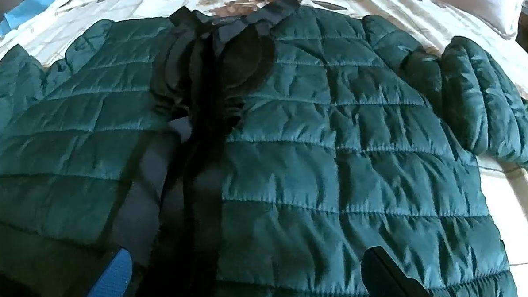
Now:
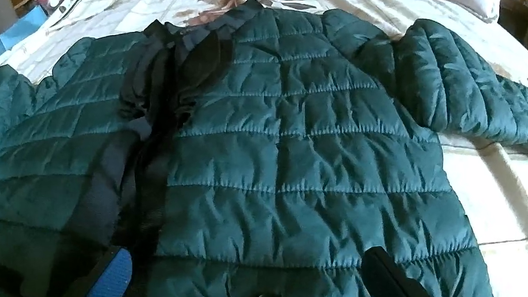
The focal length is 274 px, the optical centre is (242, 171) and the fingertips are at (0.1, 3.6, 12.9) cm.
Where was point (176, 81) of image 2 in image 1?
[219, 78]
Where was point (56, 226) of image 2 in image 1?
[82, 241]
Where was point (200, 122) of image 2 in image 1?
[251, 127]
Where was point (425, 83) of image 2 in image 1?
[471, 107]
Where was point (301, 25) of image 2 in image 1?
[344, 29]
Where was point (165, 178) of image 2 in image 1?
[219, 191]
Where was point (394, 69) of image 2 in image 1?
[441, 89]
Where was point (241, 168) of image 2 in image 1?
[304, 184]
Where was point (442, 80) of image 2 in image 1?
[484, 105]
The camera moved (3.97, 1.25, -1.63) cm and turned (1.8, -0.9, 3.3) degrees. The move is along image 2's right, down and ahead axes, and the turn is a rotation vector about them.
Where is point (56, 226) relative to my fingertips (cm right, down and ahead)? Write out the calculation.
Same point in image 1: (82, 241)
Lens distortion: too large to triangulate
Depth: about 15.3 cm
Right of the camera: about -12.7 cm
Down from the camera: about 3.8 cm
From the fingertips = (right, down, depth) - fingertips = (-12.7, 3.8, 15.3) - (0.1, 3.6, 12.9) = (-12.8, 0.2, 2.4) cm
Between the fingers? no
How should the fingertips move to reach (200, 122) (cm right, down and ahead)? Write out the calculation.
Same point in image 1: (251, 127)
Lens distortion: small
Without the rotation = (251, 127) rotated by (-1.8, 0.9, -3.3) degrees = (253, 135)
Disparity in x = 253 - 200 = 53 px
Pixels from centre = 253 - 242 = 11 px
Depth = (focal length * move right - pixels from centre * move ahead) / disparity = (274 * 3.97 - 11 * (-1.63)) / 53 = (1087.78 - (-17.93)) / 53 = 1105.71 / 53 = 20.9 cm
Right of the camera = (x - centre x) * depth / focal length = (200 - 242) * 20.9 / 274 = -3.2 cm
Down from the camera = (y - centre y) * depth / focal length = (122 - 171) * 20.9 / 274 = -3.7 cm
From the fingertips = (right, down, depth) - fingertips = (-3.2, -3.7, 20.9) - (0.1, 3.6, 12.9) = (-3.3, -7.3, 8.0) cm
Between the fingers? no
